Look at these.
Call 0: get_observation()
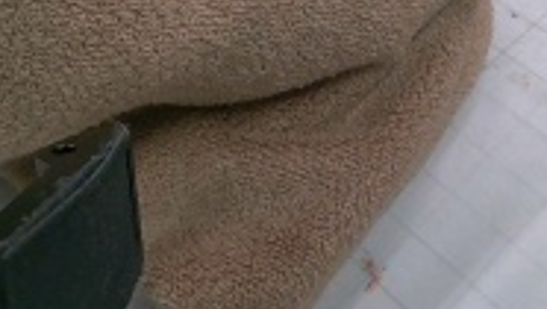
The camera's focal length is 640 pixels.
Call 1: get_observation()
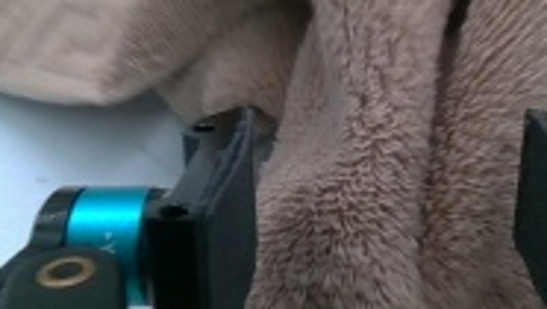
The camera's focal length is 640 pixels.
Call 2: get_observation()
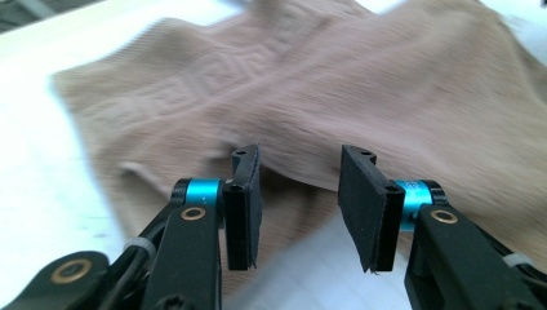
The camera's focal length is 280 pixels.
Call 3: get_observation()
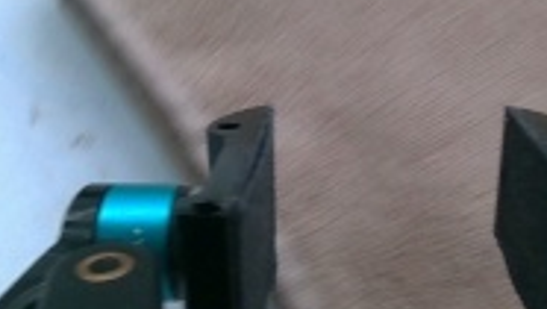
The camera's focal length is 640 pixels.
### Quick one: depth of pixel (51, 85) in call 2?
23.6 cm

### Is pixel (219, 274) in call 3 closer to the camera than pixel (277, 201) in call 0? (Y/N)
Y

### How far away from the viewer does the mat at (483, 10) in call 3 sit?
18.4 cm

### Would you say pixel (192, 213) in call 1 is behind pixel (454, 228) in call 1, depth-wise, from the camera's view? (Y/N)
N

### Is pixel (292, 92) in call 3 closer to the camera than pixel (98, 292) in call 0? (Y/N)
N

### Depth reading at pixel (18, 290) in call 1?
6.9 cm

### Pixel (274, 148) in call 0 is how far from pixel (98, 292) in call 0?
9.2 cm

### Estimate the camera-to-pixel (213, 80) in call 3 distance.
16.8 cm

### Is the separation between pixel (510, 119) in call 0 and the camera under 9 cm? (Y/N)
N

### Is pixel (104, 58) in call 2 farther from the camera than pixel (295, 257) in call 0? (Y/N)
Y

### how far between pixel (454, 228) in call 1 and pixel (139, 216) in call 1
7.0 cm

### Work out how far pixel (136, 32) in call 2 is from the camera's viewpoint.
28.1 cm

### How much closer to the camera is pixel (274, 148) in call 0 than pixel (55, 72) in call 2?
7.1 cm

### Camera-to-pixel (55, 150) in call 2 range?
20.1 cm

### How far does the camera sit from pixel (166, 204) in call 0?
17.9 cm

